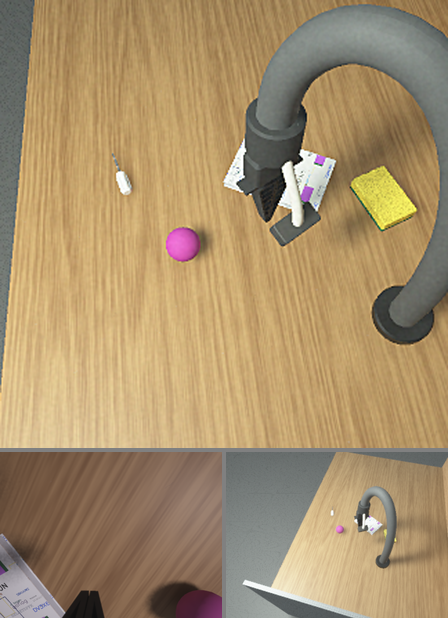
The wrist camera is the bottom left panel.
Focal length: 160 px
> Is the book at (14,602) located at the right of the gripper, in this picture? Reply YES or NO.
NO.
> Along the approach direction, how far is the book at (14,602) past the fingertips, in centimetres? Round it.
Estimated 7 centimetres.
